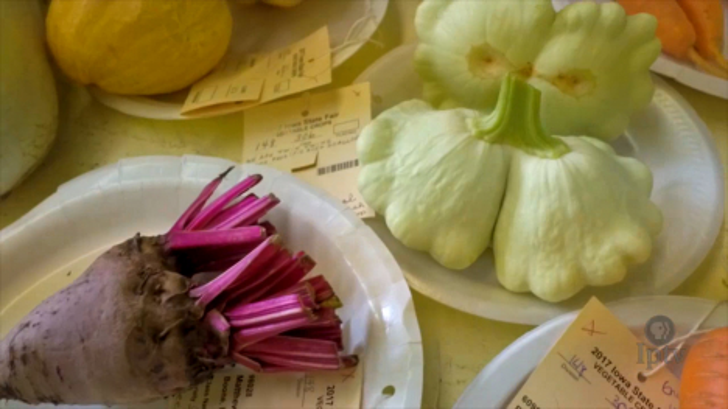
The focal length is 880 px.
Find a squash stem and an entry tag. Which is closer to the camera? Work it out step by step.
Squash stem: at (518, 122), depth ≈ 49.2 cm
Entry tag: at (262, 76), depth ≈ 59.8 cm
Depths: 49.2 < 59.8
Closer: squash stem
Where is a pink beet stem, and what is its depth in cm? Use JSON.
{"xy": [215, 238], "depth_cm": 47.9}
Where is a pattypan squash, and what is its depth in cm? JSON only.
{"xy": [507, 193], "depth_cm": 49.3}
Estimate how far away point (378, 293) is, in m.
0.486
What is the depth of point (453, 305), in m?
0.491
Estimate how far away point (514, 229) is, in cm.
48.6
